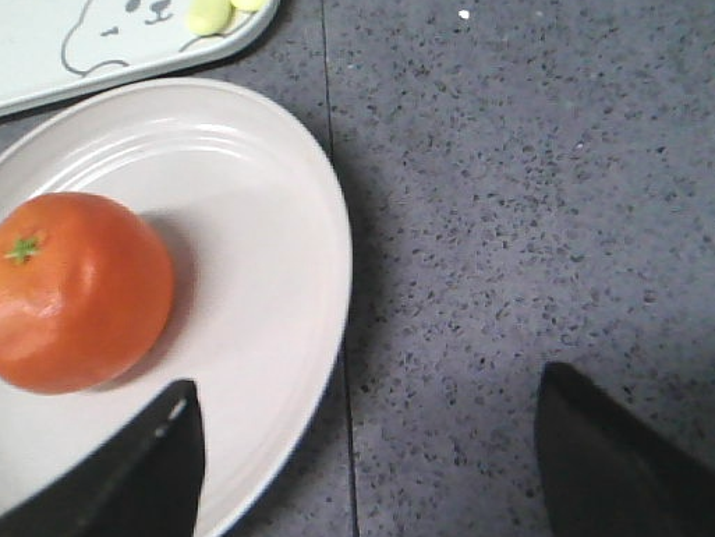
What's the range from the camera to the point at x=117, y=194 (mm)? Answer in a sentence.
Answer: The distance between the lens and the point at x=117, y=194 is 305 mm.
Checking: how far is the point at x=379, y=166 from my camera right now (mm)? Answer in a sentence.
Answer: From where the picture was taken, the point at x=379, y=166 is about 272 mm away.
Is the point at x=244, y=427 located more distant from the camera compared to the point at x=608, y=462?
Answer: yes
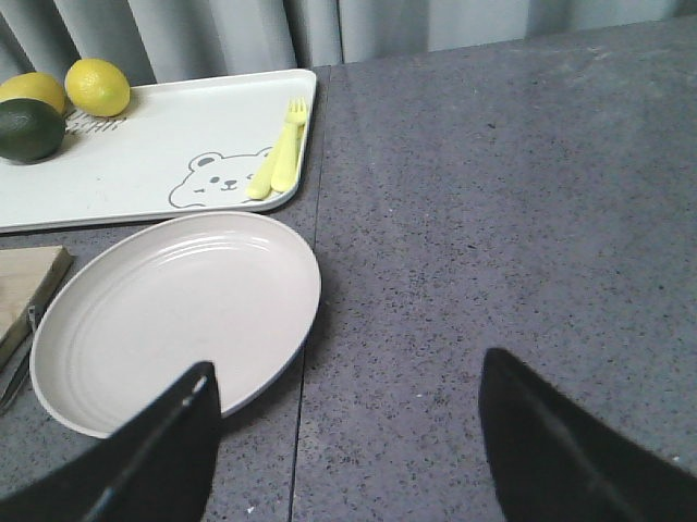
What's the range from the camera to the point at x=146, y=226 (mm)? Answer in a sentence.
Answer: The distance between the lens and the point at x=146, y=226 is 489 mm.
Checking: how far is the point at x=646, y=169 from my camera right now (mm)? Answer in a sentence.
Answer: From where the picture was taken, the point at x=646, y=169 is about 448 mm away.
Is the point at x=313, y=409 located more distant from the camera compared to the point at x=83, y=34?
Answer: no
